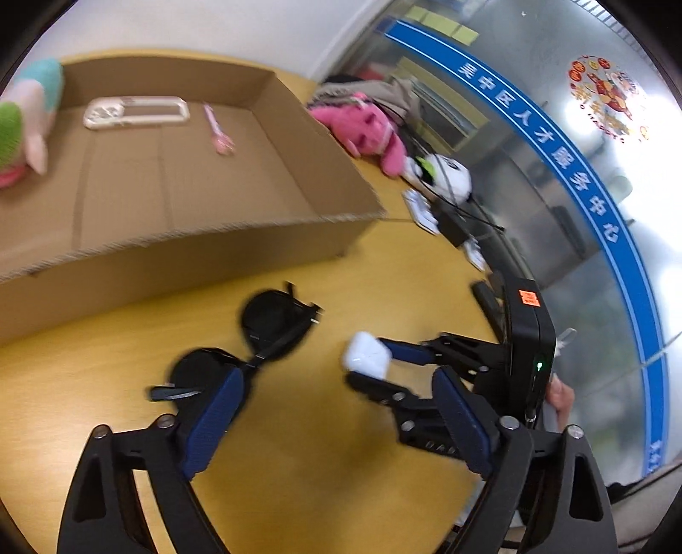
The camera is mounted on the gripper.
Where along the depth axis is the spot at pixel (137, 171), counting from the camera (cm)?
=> Around 18.0 cm
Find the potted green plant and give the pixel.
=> No potted green plant visible
